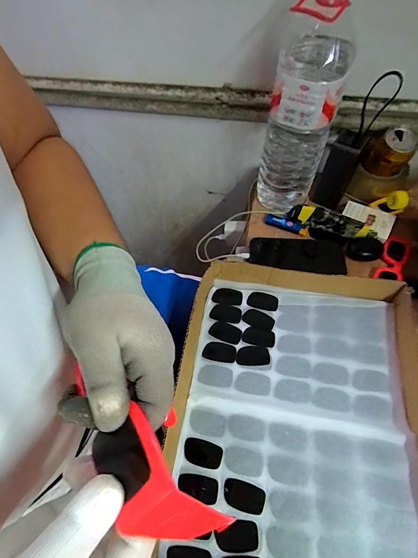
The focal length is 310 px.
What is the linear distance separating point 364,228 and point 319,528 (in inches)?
18.76

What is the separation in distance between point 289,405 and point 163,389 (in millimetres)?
286

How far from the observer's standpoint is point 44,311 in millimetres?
239

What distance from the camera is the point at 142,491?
15.5cm

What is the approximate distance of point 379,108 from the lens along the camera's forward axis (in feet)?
1.900

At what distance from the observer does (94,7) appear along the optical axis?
547 mm

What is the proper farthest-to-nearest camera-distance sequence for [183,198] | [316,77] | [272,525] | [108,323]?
1. [183,198]
2. [316,77]
3. [272,525]
4. [108,323]

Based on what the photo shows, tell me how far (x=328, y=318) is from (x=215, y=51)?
507mm

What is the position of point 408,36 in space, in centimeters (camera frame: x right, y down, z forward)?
(35.0, -42.5, 59.7)

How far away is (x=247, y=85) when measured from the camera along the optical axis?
1.924 feet

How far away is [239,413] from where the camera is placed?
1.340 ft

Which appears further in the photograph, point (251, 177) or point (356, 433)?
point (251, 177)

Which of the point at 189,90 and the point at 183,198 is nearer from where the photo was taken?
the point at 189,90

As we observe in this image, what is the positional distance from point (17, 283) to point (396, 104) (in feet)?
2.196

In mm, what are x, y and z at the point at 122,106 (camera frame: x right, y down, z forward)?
(-177, -348, 643)

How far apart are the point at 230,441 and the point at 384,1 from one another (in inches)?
26.89

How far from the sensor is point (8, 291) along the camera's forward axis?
0.210m

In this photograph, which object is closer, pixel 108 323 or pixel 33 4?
pixel 108 323

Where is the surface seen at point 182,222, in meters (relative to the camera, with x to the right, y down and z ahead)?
(-0.083, -0.167, 0.939)

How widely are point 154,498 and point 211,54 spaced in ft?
2.228

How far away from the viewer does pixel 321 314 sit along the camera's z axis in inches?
19.41

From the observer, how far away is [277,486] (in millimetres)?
359

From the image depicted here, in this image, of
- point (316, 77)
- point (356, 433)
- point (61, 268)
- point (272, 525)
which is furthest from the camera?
point (316, 77)
